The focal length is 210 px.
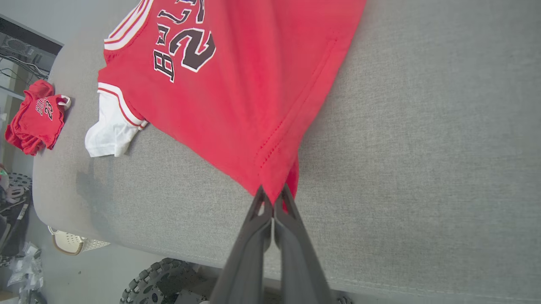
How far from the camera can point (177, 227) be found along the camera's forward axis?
0.237 metres

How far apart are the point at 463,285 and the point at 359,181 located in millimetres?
88

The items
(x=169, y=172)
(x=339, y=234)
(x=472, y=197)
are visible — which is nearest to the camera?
(x=472, y=197)

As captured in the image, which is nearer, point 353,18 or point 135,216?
point 353,18

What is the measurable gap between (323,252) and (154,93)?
0.257 m

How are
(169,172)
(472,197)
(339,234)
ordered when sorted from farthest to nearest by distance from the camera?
(169,172)
(339,234)
(472,197)

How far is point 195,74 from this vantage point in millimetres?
223

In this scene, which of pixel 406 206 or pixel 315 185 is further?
pixel 315 185

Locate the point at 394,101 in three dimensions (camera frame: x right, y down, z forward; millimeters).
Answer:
(91, -37, 150)

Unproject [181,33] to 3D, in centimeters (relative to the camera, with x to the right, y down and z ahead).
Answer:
(-10.1, -13.7, 23.8)

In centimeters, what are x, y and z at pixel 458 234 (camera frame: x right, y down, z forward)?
(12.0, 5.3, 12.8)

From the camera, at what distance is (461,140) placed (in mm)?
130

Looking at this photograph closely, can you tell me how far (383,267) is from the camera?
5.73 inches

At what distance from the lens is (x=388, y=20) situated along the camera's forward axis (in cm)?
15.8

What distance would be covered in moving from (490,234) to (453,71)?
0.106 meters

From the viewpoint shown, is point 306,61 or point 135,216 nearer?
point 306,61

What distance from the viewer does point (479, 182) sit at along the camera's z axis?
0.124 metres

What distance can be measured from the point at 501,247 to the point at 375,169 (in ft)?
0.274

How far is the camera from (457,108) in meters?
0.132

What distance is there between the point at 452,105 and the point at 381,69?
5.3 centimetres

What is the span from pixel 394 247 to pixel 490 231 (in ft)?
0.182

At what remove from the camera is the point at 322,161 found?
17.1 centimetres

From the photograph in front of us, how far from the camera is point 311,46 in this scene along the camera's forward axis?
174 mm
